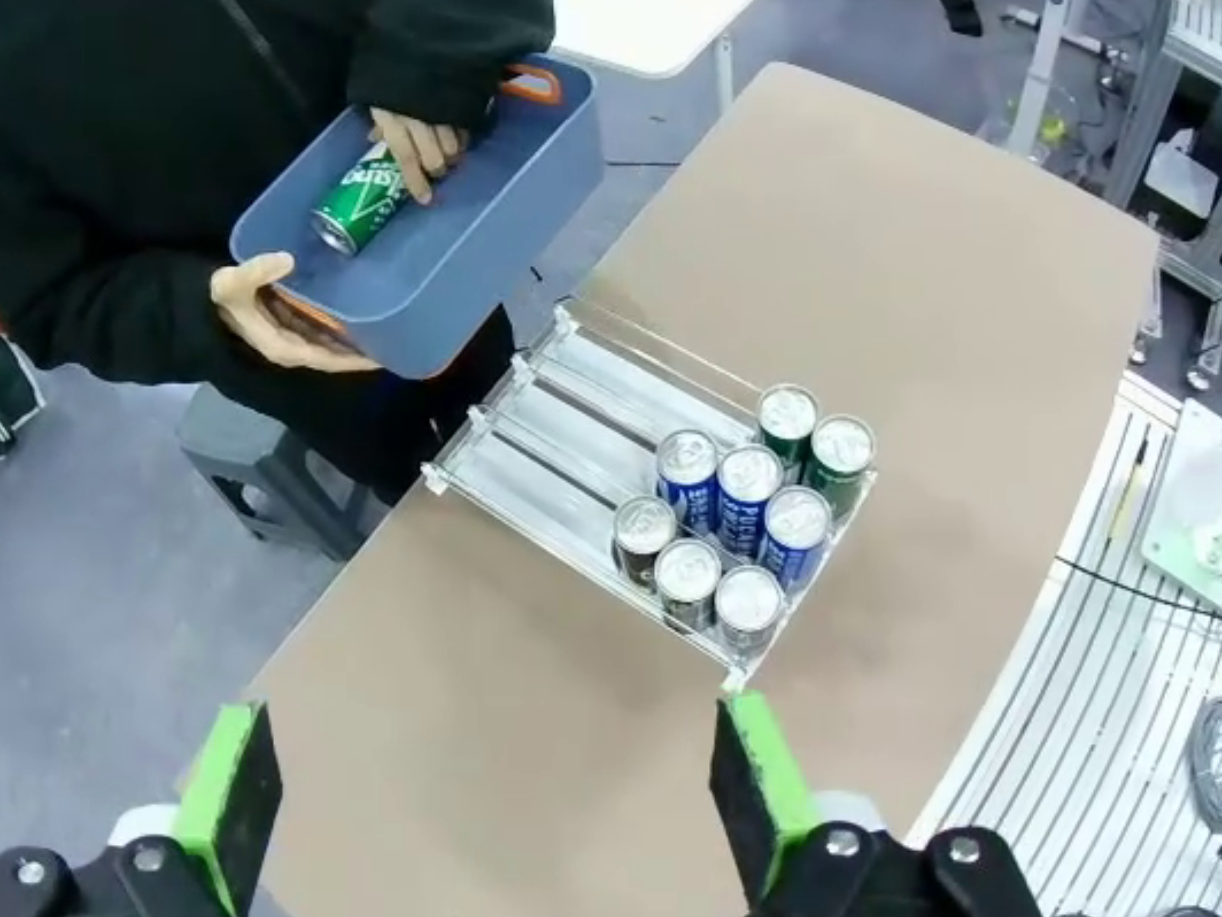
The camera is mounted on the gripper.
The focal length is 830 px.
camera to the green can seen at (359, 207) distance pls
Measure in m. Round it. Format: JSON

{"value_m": 0.64}

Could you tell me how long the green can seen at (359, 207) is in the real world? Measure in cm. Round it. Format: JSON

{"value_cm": 9}

